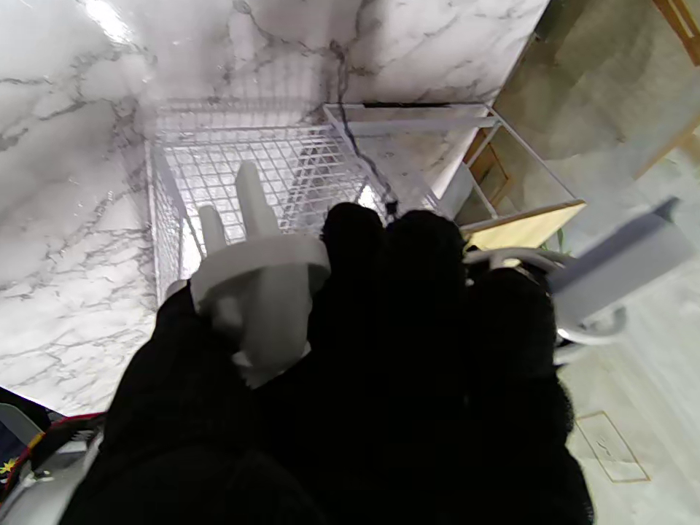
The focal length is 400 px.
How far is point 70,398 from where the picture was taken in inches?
24.65

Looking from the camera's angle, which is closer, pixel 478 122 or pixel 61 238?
pixel 61 238

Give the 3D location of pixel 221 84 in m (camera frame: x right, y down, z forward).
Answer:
(-0.105, -0.144, 0.323)

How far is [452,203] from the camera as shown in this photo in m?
1.02

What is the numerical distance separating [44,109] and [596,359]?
2.782 feet

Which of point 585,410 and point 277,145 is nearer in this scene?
point 277,145

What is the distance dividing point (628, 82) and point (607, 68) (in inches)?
1.62

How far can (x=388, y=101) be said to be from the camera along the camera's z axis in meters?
0.44

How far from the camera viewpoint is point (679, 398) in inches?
23.82

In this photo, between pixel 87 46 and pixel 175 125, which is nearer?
pixel 87 46

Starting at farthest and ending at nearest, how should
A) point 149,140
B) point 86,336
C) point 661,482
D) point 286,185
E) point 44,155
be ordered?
point 661,482 > point 86,336 > point 286,185 > point 149,140 > point 44,155

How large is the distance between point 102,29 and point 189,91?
0.235 ft

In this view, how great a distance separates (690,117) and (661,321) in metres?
0.28

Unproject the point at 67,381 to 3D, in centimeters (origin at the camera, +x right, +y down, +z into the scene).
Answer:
(-43.2, 18.2, 58.0)

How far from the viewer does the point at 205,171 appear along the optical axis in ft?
1.27

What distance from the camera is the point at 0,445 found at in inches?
37.73

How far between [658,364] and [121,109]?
77.5 cm

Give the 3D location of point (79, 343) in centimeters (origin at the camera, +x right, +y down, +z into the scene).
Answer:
(-36.3, 10.8, 51.3)

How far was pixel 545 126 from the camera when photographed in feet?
2.35

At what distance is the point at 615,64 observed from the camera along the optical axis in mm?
590

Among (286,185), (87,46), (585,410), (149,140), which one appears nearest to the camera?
(87,46)

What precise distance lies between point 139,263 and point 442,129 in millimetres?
390

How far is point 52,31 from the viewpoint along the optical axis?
0.782ft
